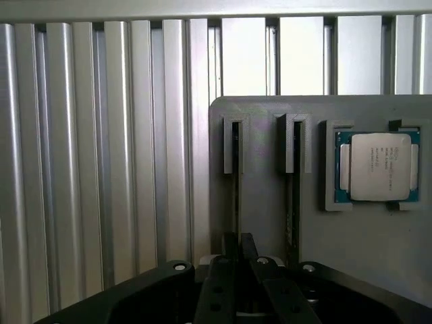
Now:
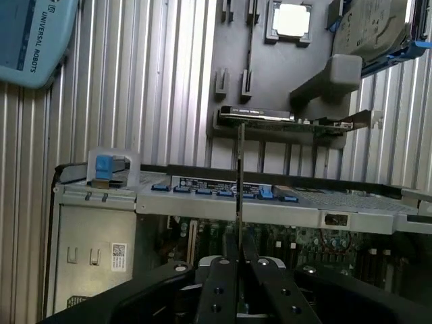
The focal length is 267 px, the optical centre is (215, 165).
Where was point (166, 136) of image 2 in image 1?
out of view
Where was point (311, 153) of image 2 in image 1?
out of view
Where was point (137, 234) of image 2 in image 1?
out of view
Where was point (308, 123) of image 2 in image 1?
out of view
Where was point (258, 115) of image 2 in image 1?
out of view
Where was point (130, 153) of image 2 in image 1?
out of view
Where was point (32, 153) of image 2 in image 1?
out of view
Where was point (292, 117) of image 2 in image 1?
out of view
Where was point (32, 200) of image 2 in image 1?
out of view
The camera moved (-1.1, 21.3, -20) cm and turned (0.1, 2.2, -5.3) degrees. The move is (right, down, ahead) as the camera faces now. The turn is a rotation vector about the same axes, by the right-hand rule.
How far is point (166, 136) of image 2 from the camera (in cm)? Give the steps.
Match in image 1: out of view, so can't triangulate
Depth: about 39.0 cm
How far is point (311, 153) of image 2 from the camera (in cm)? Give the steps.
Match in image 1: out of view, so can't triangulate
Depth: about 39.7 cm
